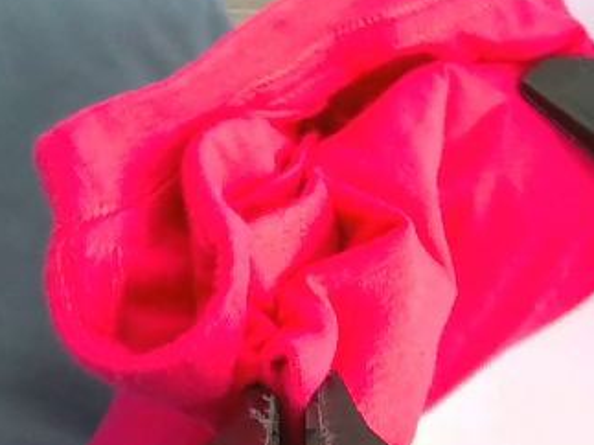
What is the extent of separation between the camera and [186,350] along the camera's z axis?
11.6 cm

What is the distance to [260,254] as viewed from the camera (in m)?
0.131

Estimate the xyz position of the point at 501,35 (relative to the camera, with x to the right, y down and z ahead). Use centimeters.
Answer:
(5.7, -5.2, 20.7)

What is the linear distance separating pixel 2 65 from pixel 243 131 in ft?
0.546

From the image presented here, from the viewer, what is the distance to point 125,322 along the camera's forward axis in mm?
129

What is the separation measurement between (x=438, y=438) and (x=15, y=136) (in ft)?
1.169

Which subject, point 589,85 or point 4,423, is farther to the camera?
point 4,423

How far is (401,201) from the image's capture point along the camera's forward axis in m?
0.152

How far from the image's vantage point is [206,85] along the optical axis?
155 mm

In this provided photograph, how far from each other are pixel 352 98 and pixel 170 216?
0.206 ft

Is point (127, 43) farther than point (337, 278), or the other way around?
point (127, 43)

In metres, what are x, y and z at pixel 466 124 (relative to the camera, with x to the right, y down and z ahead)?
(0.046, -0.026, 0.198)

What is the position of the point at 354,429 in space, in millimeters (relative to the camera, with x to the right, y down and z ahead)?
(9, 31, 106)

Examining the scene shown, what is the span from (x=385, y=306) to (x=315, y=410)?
0.029 metres

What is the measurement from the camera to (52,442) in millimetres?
271

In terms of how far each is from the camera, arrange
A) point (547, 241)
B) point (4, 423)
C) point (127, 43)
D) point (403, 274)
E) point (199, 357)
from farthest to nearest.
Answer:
point (127, 43) → point (4, 423) → point (547, 241) → point (403, 274) → point (199, 357)

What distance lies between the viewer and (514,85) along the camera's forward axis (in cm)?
21.0

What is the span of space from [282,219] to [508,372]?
14.78 inches

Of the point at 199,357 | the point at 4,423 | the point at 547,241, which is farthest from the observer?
the point at 4,423

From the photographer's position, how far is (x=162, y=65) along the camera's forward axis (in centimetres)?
31.8

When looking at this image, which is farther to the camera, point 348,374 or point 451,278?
point 451,278

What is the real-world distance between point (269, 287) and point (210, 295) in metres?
0.011

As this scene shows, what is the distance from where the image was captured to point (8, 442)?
0.847ft
